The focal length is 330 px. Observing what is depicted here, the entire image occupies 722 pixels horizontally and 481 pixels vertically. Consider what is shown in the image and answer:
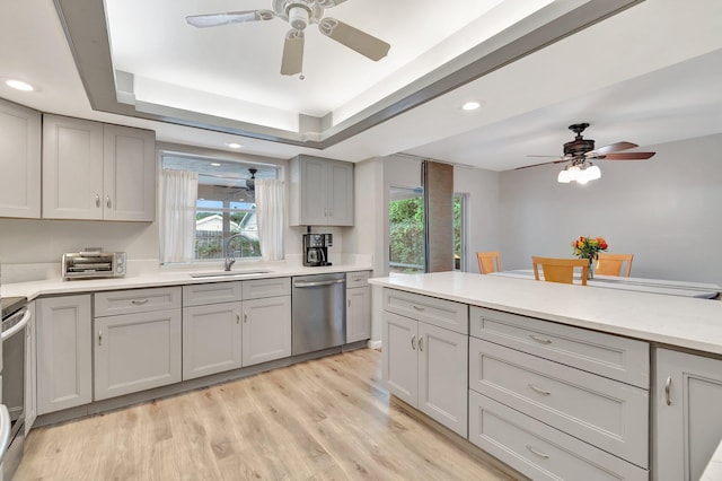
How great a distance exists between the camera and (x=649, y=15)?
4.56 feet

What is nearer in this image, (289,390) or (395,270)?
(289,390)

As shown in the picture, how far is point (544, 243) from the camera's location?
5363 mm

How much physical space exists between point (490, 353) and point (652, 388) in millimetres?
666

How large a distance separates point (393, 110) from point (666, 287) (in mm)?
2928

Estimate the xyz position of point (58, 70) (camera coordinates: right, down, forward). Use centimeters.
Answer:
(-173, -97, 186)

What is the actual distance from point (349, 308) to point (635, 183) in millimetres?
4167

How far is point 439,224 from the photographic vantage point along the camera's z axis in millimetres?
4816

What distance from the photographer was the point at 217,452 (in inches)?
76.6

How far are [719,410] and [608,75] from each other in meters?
1.75

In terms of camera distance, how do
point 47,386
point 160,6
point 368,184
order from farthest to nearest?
point 368,184, point 47,386, point 160,6

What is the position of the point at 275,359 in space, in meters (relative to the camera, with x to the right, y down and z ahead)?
(-0.83, 1.15, 3.15)

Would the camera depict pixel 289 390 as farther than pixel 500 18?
Yes

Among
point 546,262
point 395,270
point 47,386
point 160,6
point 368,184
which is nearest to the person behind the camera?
point 160,6

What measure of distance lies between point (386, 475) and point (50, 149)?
322 cm

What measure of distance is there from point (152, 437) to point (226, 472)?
0.67 meters

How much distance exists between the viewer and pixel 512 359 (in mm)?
1641

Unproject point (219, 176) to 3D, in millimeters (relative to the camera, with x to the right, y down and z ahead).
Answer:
(-1564, -704, 3590)

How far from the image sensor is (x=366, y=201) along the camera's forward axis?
3943 mm

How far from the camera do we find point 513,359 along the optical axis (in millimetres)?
1637

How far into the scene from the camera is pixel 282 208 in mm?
3908

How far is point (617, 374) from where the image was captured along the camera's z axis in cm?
128

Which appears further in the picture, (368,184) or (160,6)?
(368,184)
